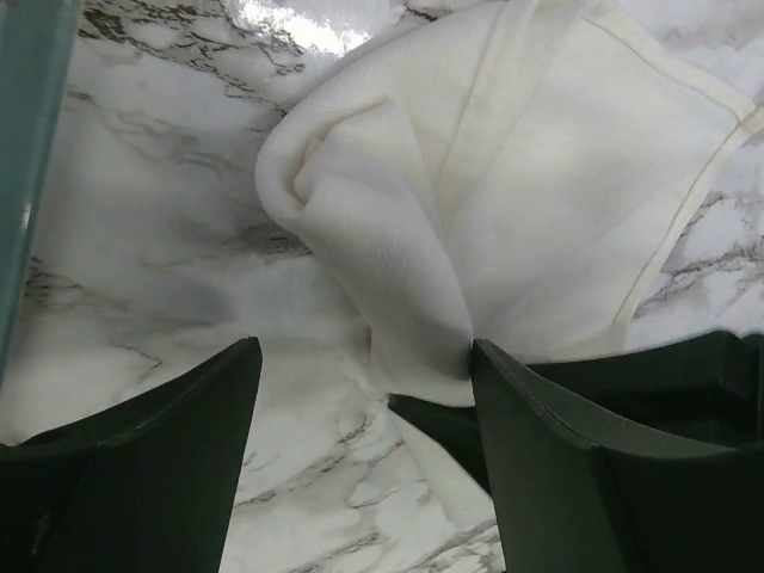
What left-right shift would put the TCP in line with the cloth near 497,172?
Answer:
My estimate is 50 mm to the right.
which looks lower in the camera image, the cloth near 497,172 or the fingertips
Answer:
The fingertips are lower in the camera image.
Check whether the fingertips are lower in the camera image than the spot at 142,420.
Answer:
No.
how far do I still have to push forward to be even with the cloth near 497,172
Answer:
Something like 71 mm.
